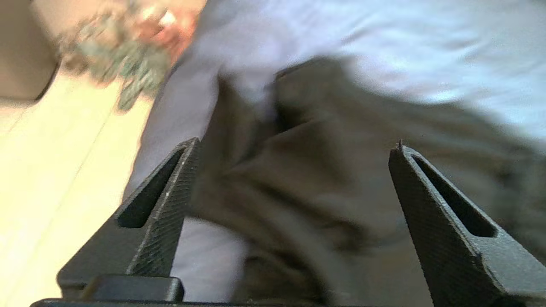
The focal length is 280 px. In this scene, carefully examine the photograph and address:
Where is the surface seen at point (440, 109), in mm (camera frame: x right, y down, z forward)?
(198, -57, 328)

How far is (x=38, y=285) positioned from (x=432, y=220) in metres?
0.83

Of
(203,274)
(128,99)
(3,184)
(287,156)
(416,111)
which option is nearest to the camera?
(203,274)

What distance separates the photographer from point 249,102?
0.824 feet

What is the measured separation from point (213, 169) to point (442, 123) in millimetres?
265

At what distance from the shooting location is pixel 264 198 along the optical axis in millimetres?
222

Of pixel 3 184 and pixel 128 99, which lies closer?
pixel 3 184

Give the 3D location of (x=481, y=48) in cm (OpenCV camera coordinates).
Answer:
(32.6, -17.2, 43.1)

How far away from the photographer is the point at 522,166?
0.32 m

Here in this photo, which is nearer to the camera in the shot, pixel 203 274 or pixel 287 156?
pixel 203 274

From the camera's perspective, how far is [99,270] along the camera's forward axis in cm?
6.0

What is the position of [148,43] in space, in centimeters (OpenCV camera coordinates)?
(-41.9, -37.9, 91.3)

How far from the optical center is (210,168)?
222mm

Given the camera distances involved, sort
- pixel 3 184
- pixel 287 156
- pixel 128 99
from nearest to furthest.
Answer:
pixel 287 156 → pixel 3 184 → pixel 128 99

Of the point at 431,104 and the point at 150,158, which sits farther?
the point at 431,104

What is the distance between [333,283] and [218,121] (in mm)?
158

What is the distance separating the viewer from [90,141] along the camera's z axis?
0.77 meters

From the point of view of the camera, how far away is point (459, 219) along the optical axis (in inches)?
3.35

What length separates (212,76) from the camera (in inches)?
10.00

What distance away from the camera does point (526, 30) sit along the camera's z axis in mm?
497

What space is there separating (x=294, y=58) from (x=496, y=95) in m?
0.31

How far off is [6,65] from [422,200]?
951mm

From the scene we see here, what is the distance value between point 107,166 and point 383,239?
76.3 centimetres
